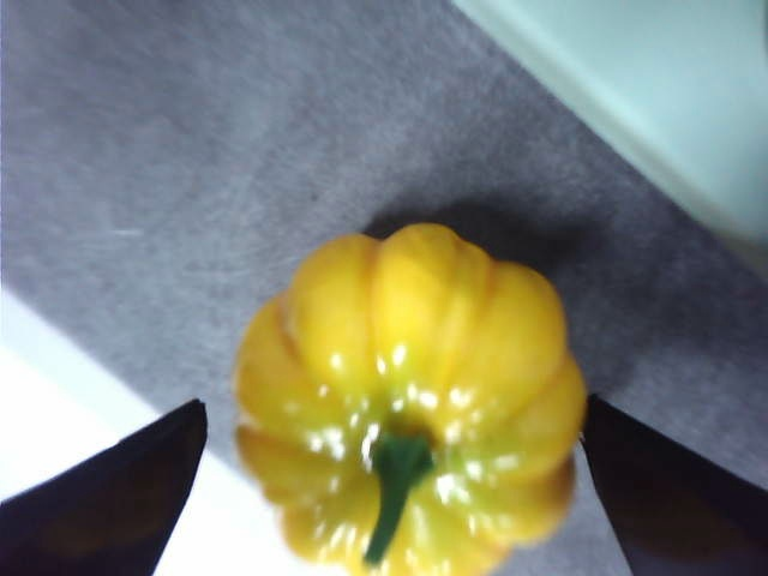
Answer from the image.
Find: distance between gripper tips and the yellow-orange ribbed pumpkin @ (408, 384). 2.2 cm
